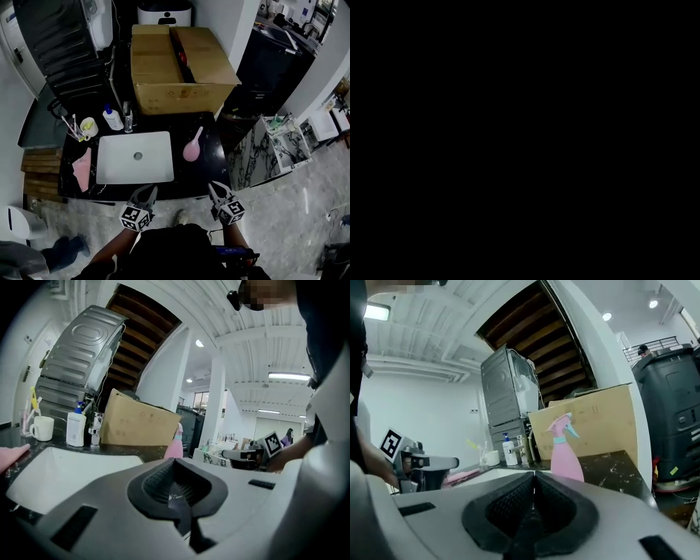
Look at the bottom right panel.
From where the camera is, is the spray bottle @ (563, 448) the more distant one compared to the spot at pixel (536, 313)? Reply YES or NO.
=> NO
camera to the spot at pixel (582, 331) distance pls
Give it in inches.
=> 41.6
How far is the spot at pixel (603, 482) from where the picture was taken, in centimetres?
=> 23.9
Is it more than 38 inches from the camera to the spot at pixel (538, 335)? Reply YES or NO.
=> YES
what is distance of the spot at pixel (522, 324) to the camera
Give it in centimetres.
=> 139.1
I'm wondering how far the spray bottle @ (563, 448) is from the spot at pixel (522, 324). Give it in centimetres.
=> 191.1
